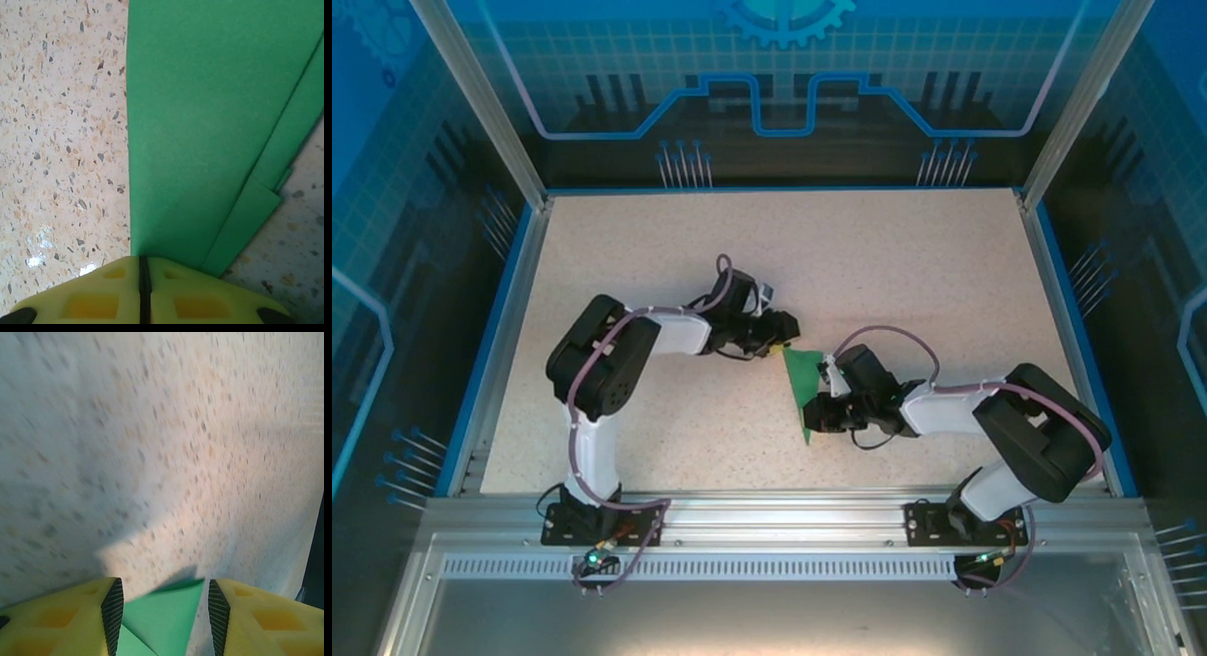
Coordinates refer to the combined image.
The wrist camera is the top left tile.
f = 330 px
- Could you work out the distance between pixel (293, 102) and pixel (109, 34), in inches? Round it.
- Around 2 in.
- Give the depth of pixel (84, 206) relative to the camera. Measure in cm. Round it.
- That's 11 cm.
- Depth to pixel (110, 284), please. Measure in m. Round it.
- Estimated at 0.07 m.
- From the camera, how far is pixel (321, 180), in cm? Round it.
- Maybe 7 cm.
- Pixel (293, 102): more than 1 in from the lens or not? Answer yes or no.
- yes
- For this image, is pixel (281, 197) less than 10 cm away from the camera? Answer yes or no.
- yes
